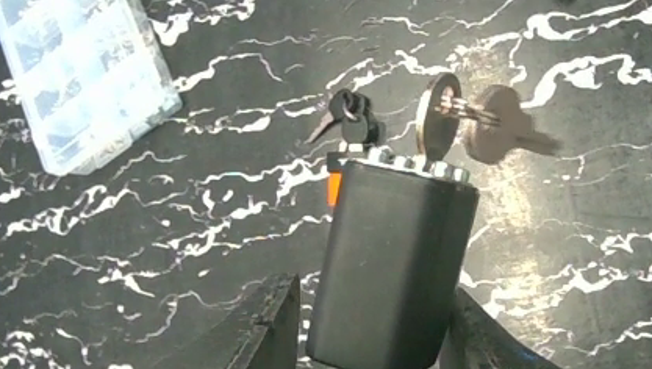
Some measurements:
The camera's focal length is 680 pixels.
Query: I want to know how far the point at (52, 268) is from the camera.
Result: 65.9 cm
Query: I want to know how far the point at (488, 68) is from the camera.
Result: 49.0 cm
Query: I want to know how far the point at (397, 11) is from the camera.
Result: 52.6 cm
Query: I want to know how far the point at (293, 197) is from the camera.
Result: 55.1 cm
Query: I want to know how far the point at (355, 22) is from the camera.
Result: 54.2 cm
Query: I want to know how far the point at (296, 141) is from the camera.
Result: 55.4 cm
